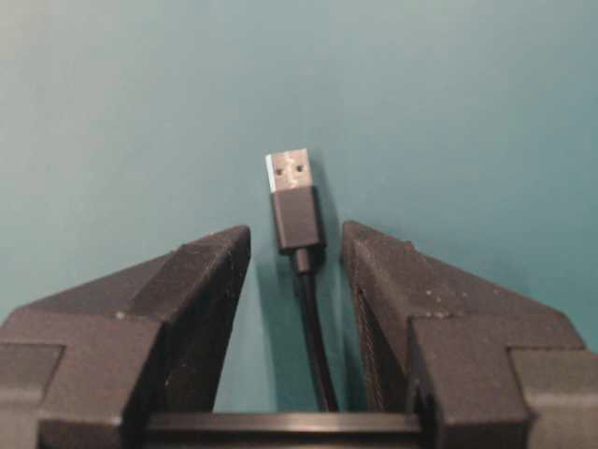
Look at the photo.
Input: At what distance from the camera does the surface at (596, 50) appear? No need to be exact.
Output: Approx. 7 in.
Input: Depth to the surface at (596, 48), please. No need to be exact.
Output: Approx. 7 in.
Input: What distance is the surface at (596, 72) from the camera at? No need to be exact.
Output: Approx. 6 in.
